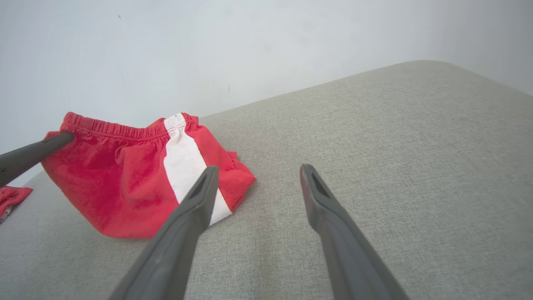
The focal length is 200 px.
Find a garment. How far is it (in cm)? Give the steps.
Location: (126, 170)
Edges: (48, 174), (253, 176)
Size in pixels = sqrt((253 - 48)^2 + (176 - 174)^2) = 205 px
Real size ≈ 22.4 cm
Depth = focal length * real size / size in pixels = 200 * 22.4 / 205 = 21.9 cm
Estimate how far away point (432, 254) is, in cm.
14.2
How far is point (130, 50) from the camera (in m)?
0.512
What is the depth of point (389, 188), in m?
0.186
